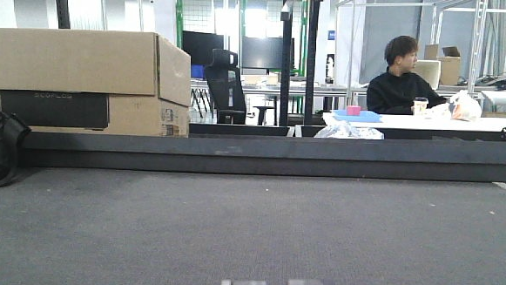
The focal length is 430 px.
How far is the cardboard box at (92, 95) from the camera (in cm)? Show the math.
Physical span ≈ 20.8 cm
Edges: (91, 132), (95, 31)
Span in the image = sqrt((95 - 91)^2 + (132 - 31)^2) = 101 px
Depth = focal length * physical span / span in the image = 430 * 20.8 / 101 = 88.6 cm
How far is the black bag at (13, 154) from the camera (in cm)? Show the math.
Physical span ≈ 11.8 cm
Edges: (13, 115), (13, 177)
Span in the image = 177 - 115 = 62 px
Depth = focal length * physical span / span in the image = 430 * 11.8 / 62 = 81.8 cm
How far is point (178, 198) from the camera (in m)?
0.760
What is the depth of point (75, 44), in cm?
90.2
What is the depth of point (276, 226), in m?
0.639
